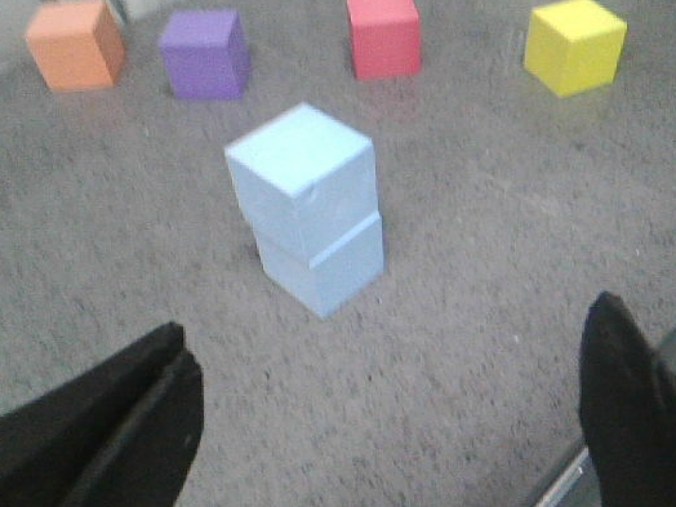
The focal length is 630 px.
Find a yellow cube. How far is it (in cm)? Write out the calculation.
Pixel: (574, 35)
Edge pixels: (527, 39), (620, 53)
Apparent size = √((620 − 527)² + (53 − 39)²) = 94 px
Real size ≈ 8.4 cm
Distance from the camera = focal length × real size / apparent size = 630 × 8.4 / 94 = 56.3 cm
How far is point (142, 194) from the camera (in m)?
0.501
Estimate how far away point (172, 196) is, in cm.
49.8
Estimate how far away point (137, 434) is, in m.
0.084
